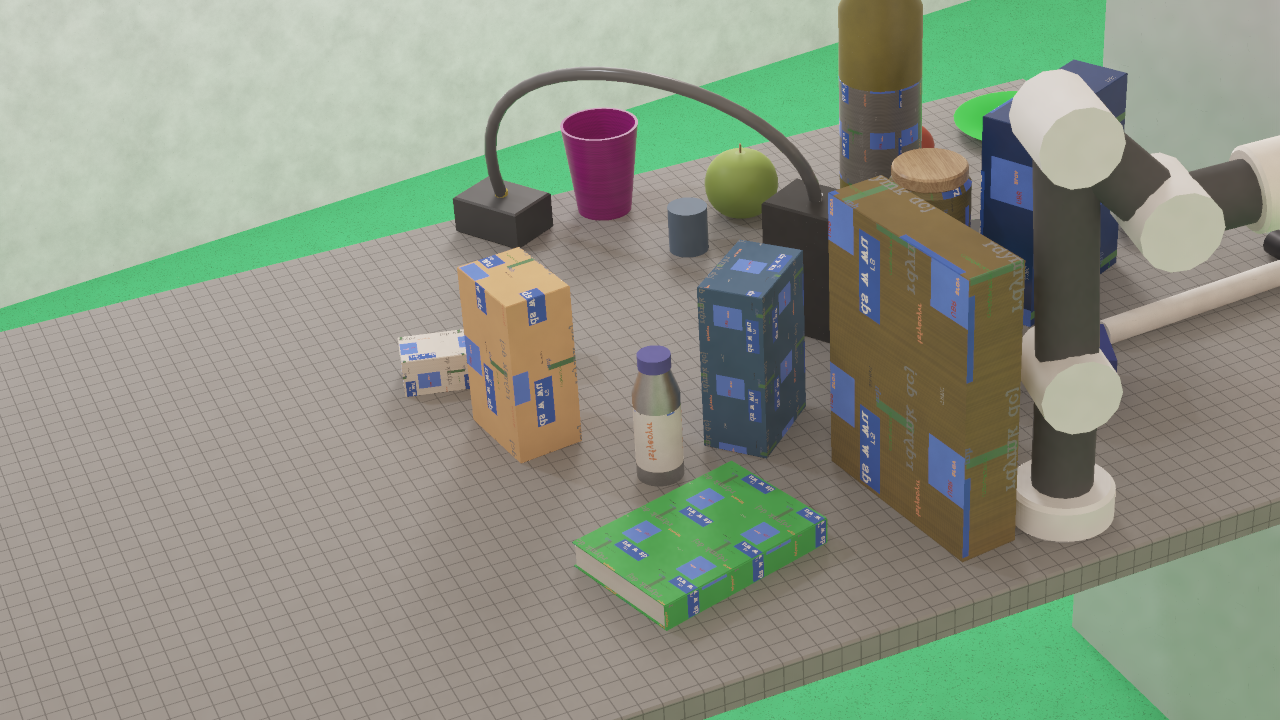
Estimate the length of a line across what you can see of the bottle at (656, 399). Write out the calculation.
Actual size ≈ 13.1 cm
Edges: (653, 345), (661, 485)
Size in pixels = √((661 - 653)² + (485 - 345)²) = 140 px
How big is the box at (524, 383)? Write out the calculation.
Actual size ≈ 19.1 cm
Edges: (510, 250), (532, 458)
Size in pixels = √((532 - 510)² + (458 - 250)²) = 209 px
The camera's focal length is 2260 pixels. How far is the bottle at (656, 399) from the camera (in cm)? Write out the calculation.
Distance from the camera = focal length · actual size / size in pixels = 2260 · 13.1 / 140 = 211.5 cm
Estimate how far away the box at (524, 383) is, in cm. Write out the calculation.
Distance from the camera = focal length · actual size / size in pixels = 2260 · 19.1 / 209 = 206.5 cm
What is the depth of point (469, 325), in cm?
206.4
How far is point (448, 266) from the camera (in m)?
2.398
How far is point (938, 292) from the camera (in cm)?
179.9
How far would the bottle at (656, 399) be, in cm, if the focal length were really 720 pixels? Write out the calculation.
Distance from the camera = focal length · actual size / size in pixels = 720 · 13.1 / 140 = 67.4 cm
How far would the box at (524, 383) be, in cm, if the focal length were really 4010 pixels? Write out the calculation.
Distance from the camera = focal length · actual size / size in pixels = 4010 · 19.1 / 209 = 366.5 cm
